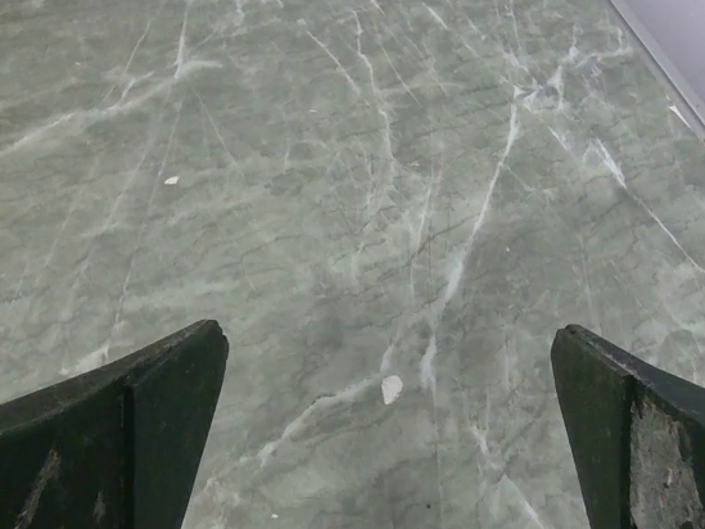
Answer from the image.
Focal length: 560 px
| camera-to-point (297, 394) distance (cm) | 20.1 |
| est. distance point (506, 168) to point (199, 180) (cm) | 14.1 |
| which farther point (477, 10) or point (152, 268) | point (477, 10) |
